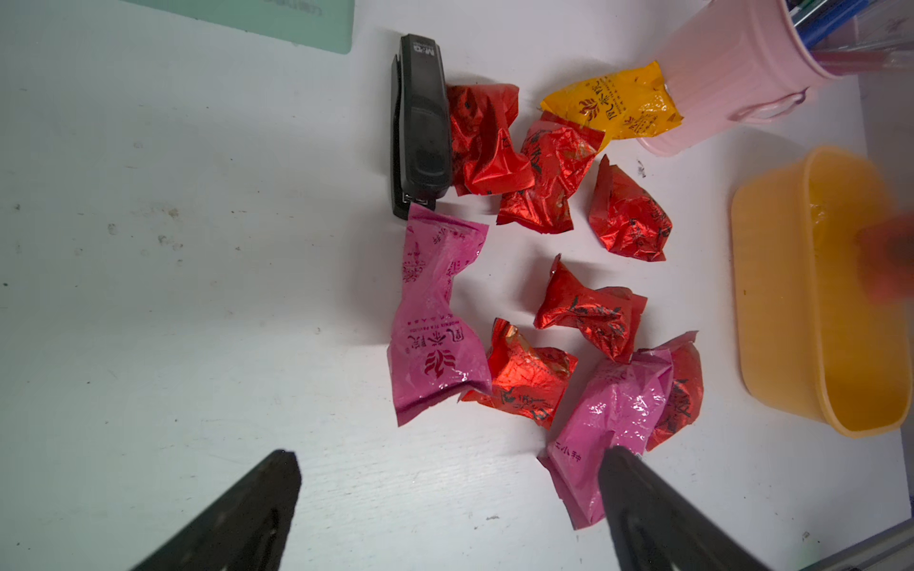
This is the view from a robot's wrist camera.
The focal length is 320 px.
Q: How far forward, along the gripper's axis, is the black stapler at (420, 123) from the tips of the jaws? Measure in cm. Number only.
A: 14.4
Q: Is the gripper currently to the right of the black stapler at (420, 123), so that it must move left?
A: yes
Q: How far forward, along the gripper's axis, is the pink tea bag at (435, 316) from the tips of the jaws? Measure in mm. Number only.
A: 74
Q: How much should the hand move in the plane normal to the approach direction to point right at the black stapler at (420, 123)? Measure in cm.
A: 1.9 left, 8.1 up
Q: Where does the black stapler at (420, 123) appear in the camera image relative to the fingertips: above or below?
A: above
